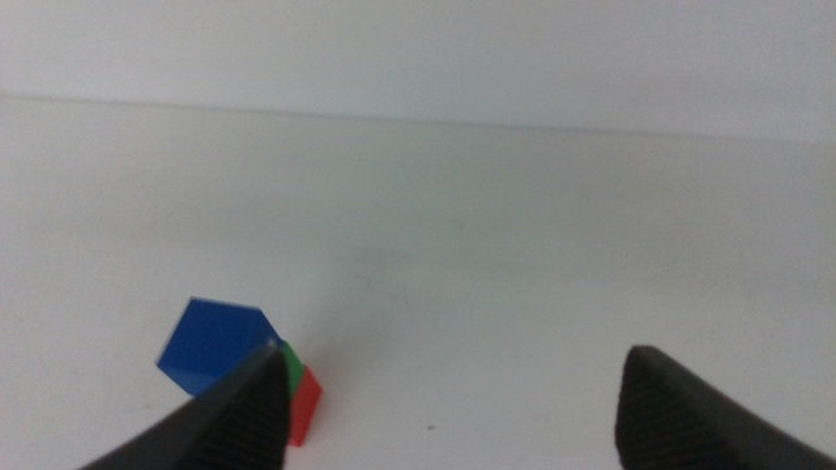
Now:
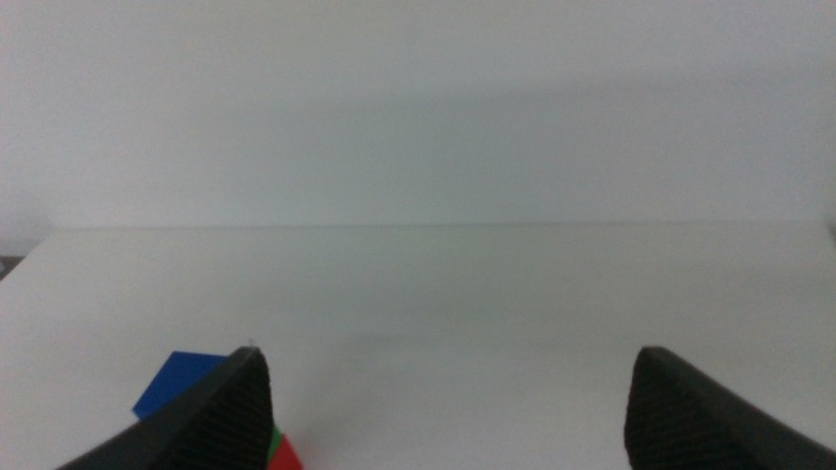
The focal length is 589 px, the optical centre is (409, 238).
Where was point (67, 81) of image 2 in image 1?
out of view
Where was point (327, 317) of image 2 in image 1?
[336, 229]
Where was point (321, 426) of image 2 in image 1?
[340, 348]
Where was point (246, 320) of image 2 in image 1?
[249, 227]
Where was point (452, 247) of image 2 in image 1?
[468, 155]
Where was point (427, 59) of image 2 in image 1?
out of view
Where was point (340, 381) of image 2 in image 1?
[355, 301]
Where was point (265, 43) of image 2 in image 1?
out of view
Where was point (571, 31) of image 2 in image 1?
out of view
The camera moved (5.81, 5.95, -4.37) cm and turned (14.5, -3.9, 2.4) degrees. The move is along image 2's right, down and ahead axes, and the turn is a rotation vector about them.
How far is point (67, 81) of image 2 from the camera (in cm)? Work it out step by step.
In image 1: out of view, so can't triangulate
Depth by eye ≈ 70.1 cm
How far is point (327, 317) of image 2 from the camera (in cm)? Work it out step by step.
In image 1: (336, 229)
Lens distortion: small
With the camera's turn undone = (336, 229) rotated by (-14.5, 3.9, -2.4) degrees = (378, 383)
Shift in y = 383 − 317 = 66 px
Pixels from centre = 383 − 238 = 145 px
Depth = (focal length × move down − pixels from centre × move ahead) / shift = (589 × 5.95 − 145 × (-4.37)) / 66 = (3504.55 − (-633.65)) / 66 = 4138.2 / 66 = 62.7 cm
